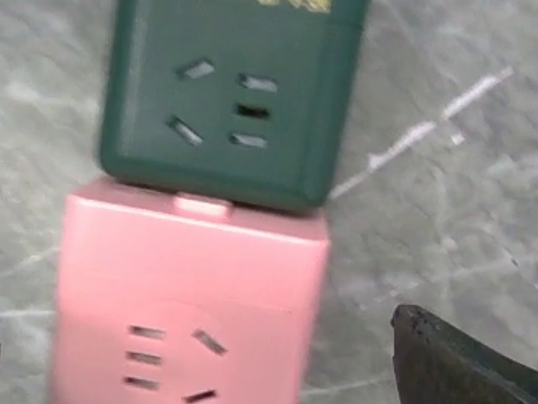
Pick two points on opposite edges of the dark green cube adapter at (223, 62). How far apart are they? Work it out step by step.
Actual size ≈ 5.4 cm
Edge pixels: (114, 43), (351, 86)
Size in the image = √((351 − 114)² + (86 − 43)²) = 241 px
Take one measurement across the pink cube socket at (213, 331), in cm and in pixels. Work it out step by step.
Actual size ≈ 5.6 cm
Edge pixels: (58, 307), (308, 347)
Size in the image = √((308 − 58)² + (347 − 307)²) = 253 px
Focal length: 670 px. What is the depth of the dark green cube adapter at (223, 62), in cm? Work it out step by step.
Depth = focal length × actual size ÷ size in the image = 670 × 5.4 ÷ 241 = 15.0 cm
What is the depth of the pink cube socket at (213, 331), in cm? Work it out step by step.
Depth = focal length × actual size ÷ size in the image = 670 × 5.6 ÷ 253 = 14.8 cm
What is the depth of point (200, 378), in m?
0.151
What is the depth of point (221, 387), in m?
0.150
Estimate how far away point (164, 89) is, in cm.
15.0
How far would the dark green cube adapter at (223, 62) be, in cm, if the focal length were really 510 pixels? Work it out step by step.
Depth = focal length × actual size ÷ size in the image = 510 × 5.4 ÷ 241 = 11.4 cm
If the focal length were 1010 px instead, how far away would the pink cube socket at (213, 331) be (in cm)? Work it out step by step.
Depth = focal length × actual size ÷ size in the image = 1010 × 5.6 ÷ 253 = 22.4 cm
